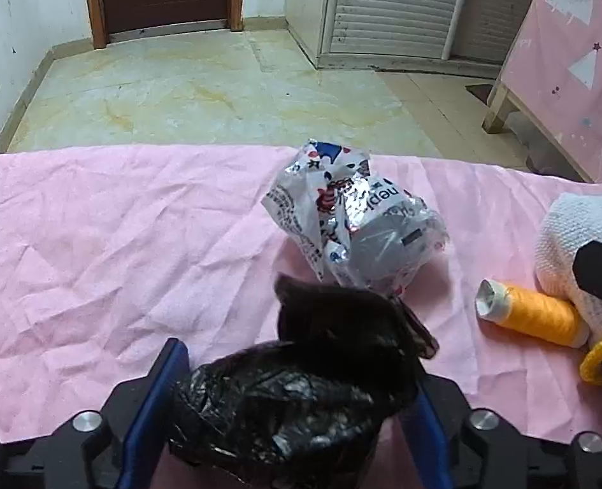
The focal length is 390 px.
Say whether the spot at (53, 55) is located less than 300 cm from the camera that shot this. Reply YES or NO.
YES
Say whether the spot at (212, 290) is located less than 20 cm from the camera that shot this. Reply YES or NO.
YES
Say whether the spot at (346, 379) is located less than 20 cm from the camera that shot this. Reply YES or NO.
YES
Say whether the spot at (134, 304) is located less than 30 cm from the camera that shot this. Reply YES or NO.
YES
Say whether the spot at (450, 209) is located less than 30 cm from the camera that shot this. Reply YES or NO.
YES
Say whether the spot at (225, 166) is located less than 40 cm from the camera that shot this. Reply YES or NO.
YES
